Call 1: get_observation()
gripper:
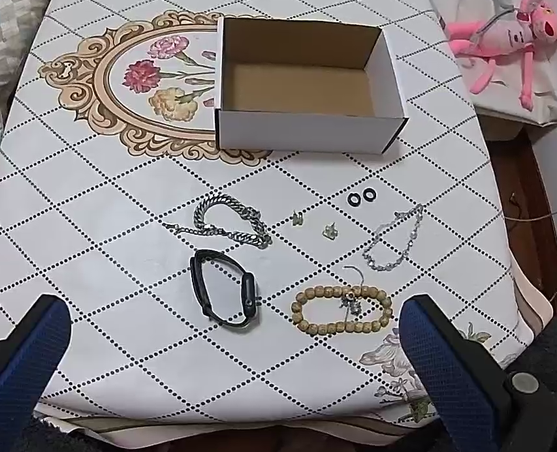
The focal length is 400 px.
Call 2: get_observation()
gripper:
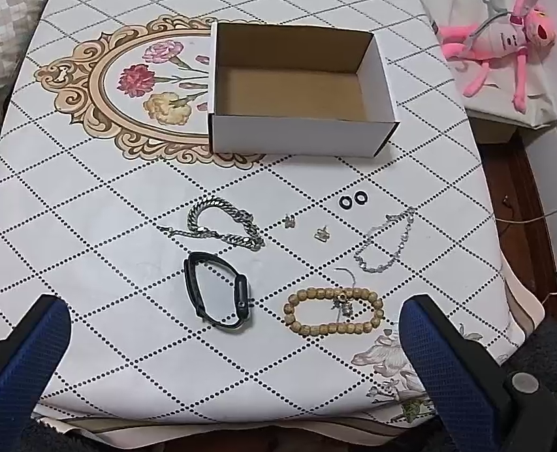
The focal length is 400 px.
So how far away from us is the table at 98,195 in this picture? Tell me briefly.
The depth of the table at 98,195 is 36.3 centimeters.
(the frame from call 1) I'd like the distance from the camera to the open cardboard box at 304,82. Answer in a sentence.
The estimated depth of the open cardboard box at 304,82 from the camera is 42.3 centimeters.
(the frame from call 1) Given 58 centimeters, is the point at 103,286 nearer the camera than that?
Yes.
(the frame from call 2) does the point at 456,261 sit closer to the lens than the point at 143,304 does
No.
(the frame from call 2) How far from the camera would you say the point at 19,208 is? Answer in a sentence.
The range from the camera to the point at 19,208 is 34.5 centimeters.
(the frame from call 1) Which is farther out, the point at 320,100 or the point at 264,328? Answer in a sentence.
Between the point at 320,100 and the point at 264,328, the greater distance from the camera belongs to the point at 320,100.
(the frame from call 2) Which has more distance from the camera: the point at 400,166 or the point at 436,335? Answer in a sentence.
Depth comparison of the point at 436,335 and the point at 400,166: the farther is the point at 400,166.
